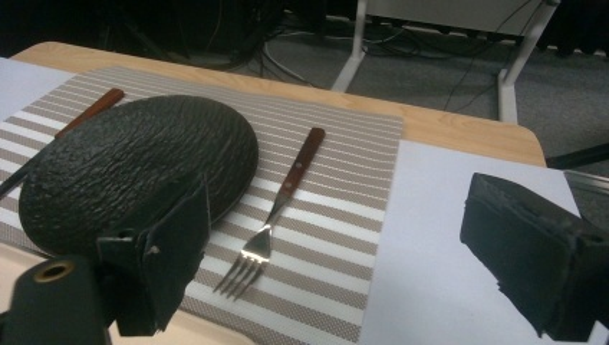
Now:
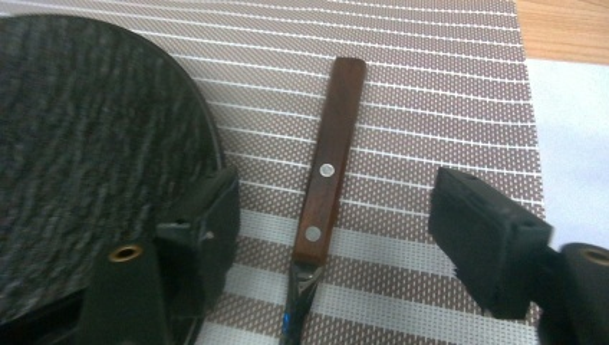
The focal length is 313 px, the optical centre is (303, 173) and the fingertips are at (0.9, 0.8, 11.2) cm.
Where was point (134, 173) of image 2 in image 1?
[218, 156]
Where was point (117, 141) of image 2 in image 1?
[213, 144]
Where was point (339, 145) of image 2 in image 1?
[306, 158]
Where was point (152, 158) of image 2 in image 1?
[227, 151]
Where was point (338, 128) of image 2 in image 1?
[307, 152]
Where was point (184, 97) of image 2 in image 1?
[245, 131]
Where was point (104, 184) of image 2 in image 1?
[205, 158]
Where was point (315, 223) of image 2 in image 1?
[290, 181]
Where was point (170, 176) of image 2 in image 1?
[234, 157]
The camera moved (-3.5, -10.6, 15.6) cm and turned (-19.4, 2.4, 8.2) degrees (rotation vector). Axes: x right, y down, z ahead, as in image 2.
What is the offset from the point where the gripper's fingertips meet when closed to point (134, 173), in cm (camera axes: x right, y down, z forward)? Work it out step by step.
Match in image 1: (218, 156)
Lens distortion: small
Corrected for the turn = (218, 156) rotated by (19.4, -2.4, -8.2) degrees = (187, 58)
Disparity in y = 58 − 173 = -115 px
Pixels from centre = 58 − 173 = -115 px
Depth = (focal length × move down − pixels from centre × move ahead) ÷ disparity = (313 × (-10.6) − (-115) × 15.6) ÷ (-115) = (-3317.8 − (-1794)) ÷ (-115) = -1523.8 ÷ (-115) = 13.3 cm
Right of the camera = (x − centre x) × depth ÷ focal length = (134 − 303) × 13.3 ÷ 313 = -7.2 cm
Down from the camera = (y − centre y) × depth ÷ focal length = (173 − 173) × 13.3 ÷ 313 = 0.0 cm
Offset = (right, down, depth) − fingertips = (-7.2, 0.0, 13.3) − (0.9, 0.8, 11.2) = (-8.1, -0.8, 2.1) cm
Would the fingertips close on that exact spot? no
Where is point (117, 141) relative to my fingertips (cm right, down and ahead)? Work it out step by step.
Match in image 1: (213, 144)
Lens distortion: small
Corrected for the turn = (213, 144) rotated by (19.4, -2.4, -8.2) degrees = (178, 45)
Disparity in y = 45 − 141 = -96 px
Pixels from centre = 45 − 173 = -128 px
Depth = (focal length × move down − pixels from centre × move ahead) ÷ disparity = (313 × (-10.6) − (-128) × 15.6) ÷ (-96) = (-3317.8 − (-1996.8)) ÷ (-96) = -1321 ÷ (-96) = 13.8 cm
Right of the camera = (x − centre x) × depth ÷ focal length = (117 − 303) × 13.8 ÷ 313 = -8.2 cm
Down from the camera = (y − centre y) × depth ÷ focal length = (141 − 173) × 13.8 ÷ 313 = -1.4 cm
Offset = (right, down, depth) − fingertips = (-8.2, -1.4, 13.8) − (0.9, 0.8, 11.2) = (-9.1, -2.2, 2.6) cm
Would the fingertips close on that exact spot? no
